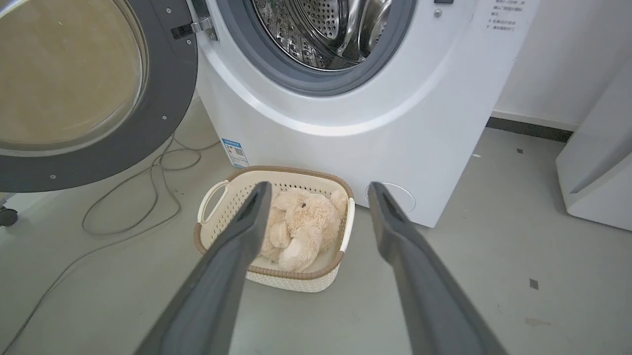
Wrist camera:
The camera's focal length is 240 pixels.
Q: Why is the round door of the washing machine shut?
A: It isn't shut; the round door is swung open to the left.
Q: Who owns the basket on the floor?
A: I can't tell from the photo who owns the basket.
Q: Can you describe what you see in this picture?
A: A white front-loading washing machine stands open on a grey floor, with a light-coloured basket holding some cream fabric in front of it and a grey cable lying to the left, seen between two dark gripper fingers.
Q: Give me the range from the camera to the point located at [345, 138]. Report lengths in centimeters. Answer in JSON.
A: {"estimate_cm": 48.8}
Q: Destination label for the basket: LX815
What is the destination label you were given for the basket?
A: LX815
